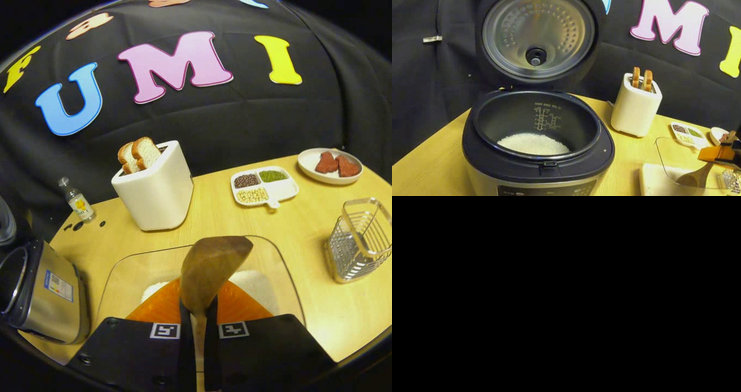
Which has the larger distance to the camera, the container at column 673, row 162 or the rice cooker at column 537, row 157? the container
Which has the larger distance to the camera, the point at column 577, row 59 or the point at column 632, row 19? the point at column 632, row 19
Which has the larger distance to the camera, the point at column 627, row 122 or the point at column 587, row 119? the point at column 627, row 122
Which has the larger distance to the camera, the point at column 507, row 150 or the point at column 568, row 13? the point at column 568, row 13
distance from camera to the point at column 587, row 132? 335mm
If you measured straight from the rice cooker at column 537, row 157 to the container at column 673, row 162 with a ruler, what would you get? 453mm
